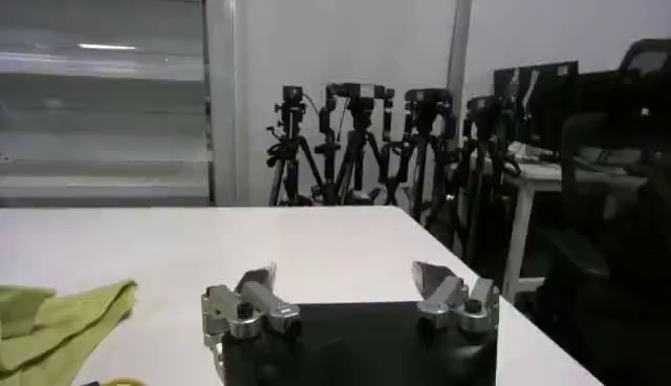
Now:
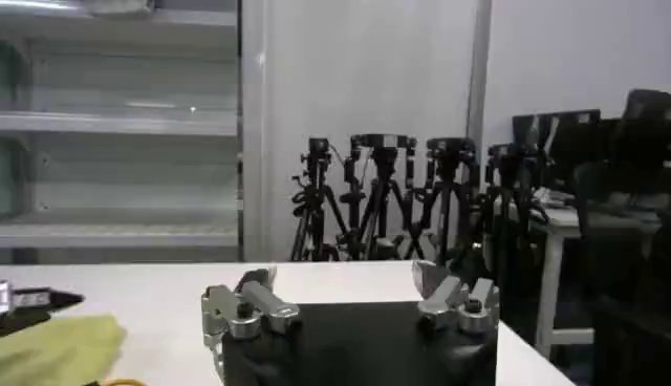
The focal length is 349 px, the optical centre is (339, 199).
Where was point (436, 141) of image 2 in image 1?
[415, 92]
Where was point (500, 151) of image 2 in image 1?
[478, 104]
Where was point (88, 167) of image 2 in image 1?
[45, 114]
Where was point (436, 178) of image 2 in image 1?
[413, 131]
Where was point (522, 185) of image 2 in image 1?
[499, 139]
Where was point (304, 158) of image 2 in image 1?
[278, 108]
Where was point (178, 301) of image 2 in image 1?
[136, 245]
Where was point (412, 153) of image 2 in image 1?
[390, 105]
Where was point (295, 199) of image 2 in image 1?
[270, 151]
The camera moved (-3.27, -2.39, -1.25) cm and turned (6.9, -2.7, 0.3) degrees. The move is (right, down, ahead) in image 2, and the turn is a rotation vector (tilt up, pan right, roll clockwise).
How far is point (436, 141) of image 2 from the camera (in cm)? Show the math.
Same point in image 1: (415, 92)
Lens distortion: small
With the camera's turn undone = (415, 92) rotated by (-6.9, 2.7, -0.3) degrees = (430, 135)
Parallax in x = 430 - 436 = -6 px, too small to triangulate
Depth by eye ≈ 143.2 cm
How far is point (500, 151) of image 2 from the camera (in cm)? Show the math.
Same point in image 1: (478, 104)
Lens distortion: small
With the camera's turn undone = (478, 104) rotated by (-6.9, 2.7, -0.3) degrees = (493, 146)
Parallax in x = 493 - 500 = -7 px, too small to triangulate
Depth by eye ≈ 144.5 cm
